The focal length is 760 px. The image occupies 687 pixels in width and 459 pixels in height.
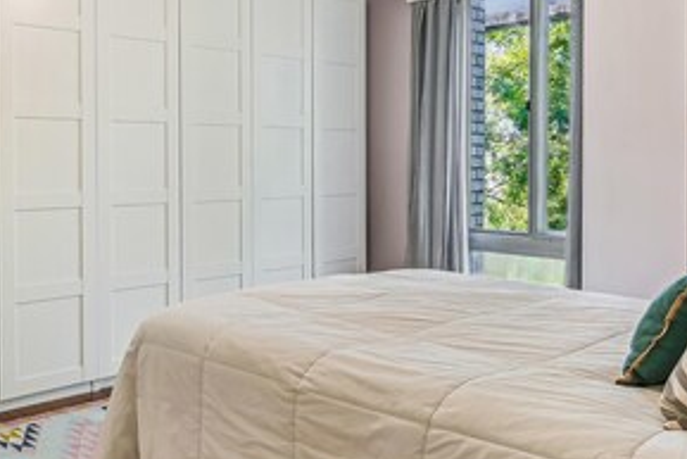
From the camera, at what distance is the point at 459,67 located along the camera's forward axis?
15.7 ft

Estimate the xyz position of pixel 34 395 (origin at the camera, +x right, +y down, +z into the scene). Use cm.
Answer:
(-153, 81, 374)

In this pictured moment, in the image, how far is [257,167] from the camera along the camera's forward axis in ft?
15.1

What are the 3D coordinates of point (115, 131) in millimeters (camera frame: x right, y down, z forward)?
(-1209, -519, 3899)

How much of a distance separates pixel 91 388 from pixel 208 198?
1199 mm

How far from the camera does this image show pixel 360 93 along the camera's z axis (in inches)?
205

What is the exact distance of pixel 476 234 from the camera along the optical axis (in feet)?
16.4

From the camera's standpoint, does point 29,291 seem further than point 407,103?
No

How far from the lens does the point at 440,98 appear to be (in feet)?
16.1

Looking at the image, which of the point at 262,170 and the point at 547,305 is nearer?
the point at 547,305

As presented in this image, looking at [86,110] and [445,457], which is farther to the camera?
[86,110]

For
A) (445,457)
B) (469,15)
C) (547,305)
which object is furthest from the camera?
(469,15)

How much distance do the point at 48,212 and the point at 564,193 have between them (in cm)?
290

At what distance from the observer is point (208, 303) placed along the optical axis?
231 cm

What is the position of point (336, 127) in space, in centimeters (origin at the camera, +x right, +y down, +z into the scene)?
(-6, -70, 506)

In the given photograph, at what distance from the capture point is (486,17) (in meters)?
4.85

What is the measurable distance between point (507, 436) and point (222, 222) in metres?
3.23

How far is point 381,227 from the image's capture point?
5437 millimetres

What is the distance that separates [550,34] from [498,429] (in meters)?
3.54

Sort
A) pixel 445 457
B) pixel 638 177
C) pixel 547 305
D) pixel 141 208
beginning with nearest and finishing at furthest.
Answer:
pixel 445 457
pixel 547 305
pixel 638 177
pixel 141 208

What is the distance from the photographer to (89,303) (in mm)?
3868

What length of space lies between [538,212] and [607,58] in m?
1.49

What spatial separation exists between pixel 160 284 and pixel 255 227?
0.73 metres
